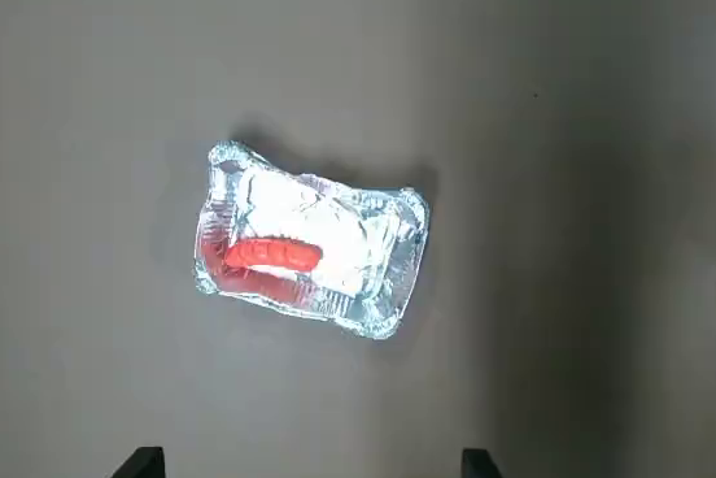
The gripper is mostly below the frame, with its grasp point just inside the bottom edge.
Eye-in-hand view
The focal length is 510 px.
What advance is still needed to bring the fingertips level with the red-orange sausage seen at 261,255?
About 38.6 cm.
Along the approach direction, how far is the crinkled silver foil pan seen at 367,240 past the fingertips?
Roughly 37.8 cm.
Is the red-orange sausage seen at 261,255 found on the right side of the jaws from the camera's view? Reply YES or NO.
NO
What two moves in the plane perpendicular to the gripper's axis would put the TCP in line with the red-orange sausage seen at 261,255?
Left 8.5 cm, up 4.2 cm.
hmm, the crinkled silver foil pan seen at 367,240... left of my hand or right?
Right.
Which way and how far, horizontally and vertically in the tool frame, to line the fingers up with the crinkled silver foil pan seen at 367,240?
Right 2.7 cm, up 5.7 cm.
